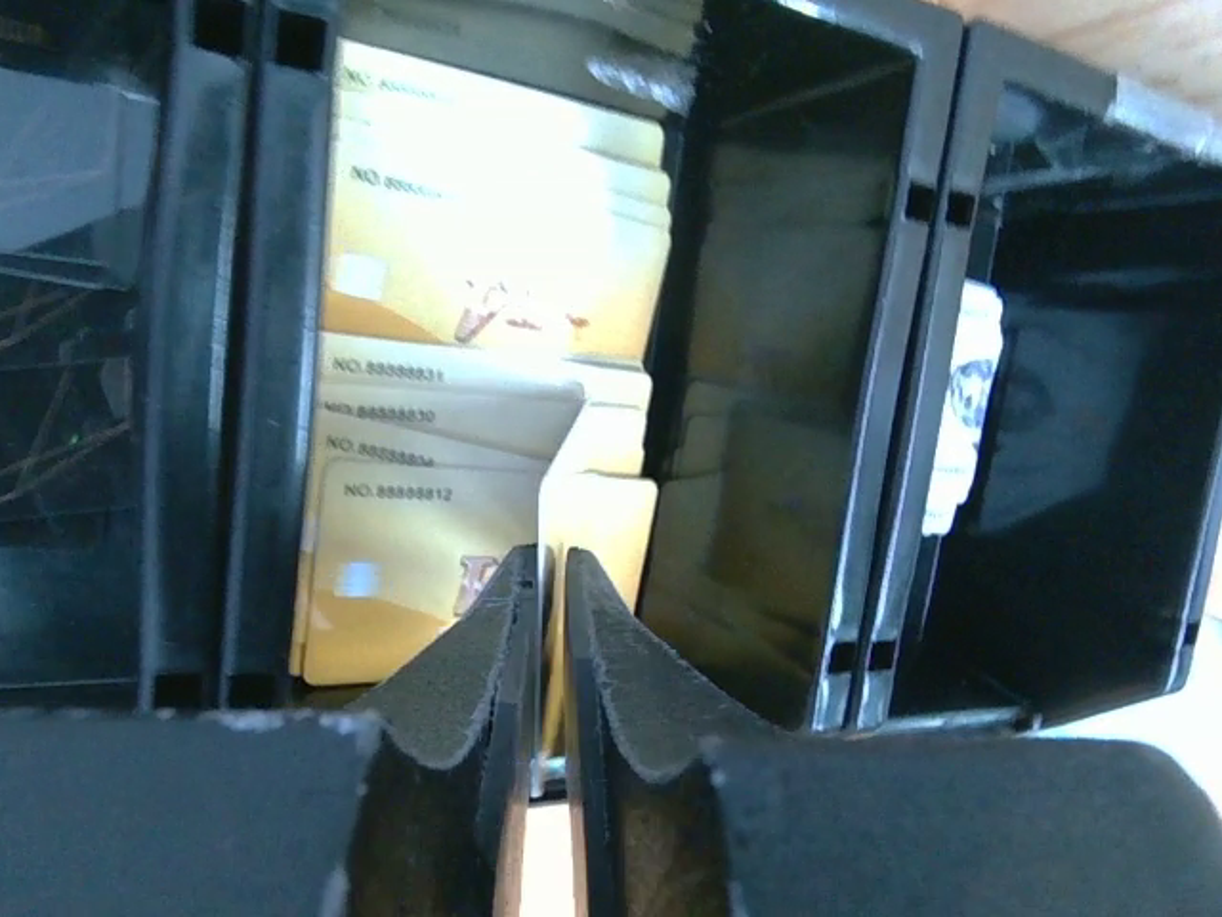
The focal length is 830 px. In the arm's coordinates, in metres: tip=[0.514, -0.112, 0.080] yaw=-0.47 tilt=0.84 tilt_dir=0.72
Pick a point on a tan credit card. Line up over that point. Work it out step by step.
Tan credit card: pixel (489, 276)
Going straight down, the gripper lands at: (466, 512)
Gap right in the picture ≈ 0.005 m
Gap up in the picture ≈ 0.055 m
Picture right, in the arm's axes = (cos(yaw), sin(yaw)) = (cos(-0.47), sin(-0.47)) = (0.892, -0.453)
Picture up, in the arm's axes = (-sin(yaw), cos(yaw)) = (0.453, 0.892)
Move = gap right × picture right + gap up × picture up = 0.005 × (0.892, -0.453) + 0.055 × (0.453, 0.892) = (0.029, 0.047) m
New position = tip + move = (0.514, -0.112) + (0.029, 0.047) = (0.543, -0.065) m
Length of the move = √(0.029² + 0.047²) = 0.055 m
Lined up before the move (within 0.02 m)? 0.055 ≥ 0.02, so no
